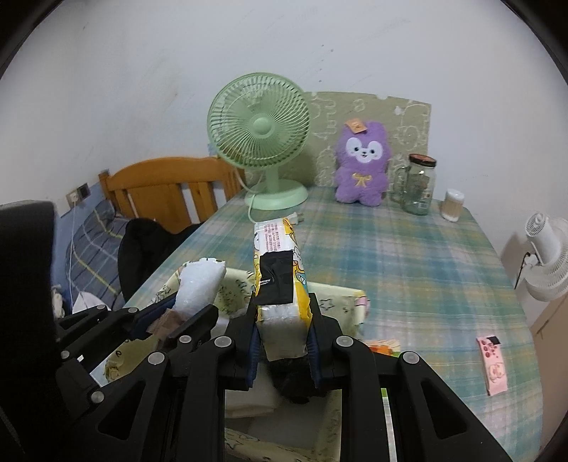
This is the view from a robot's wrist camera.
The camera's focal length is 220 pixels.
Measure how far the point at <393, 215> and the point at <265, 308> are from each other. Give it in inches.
18.4 in
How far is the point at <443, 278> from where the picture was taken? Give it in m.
0.291 m
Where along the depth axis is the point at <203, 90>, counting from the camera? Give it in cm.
53.5 cm
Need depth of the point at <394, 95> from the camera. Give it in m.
0.408 m
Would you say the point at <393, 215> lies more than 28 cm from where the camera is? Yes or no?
Yes
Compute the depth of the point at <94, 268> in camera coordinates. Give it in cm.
66.3 cm
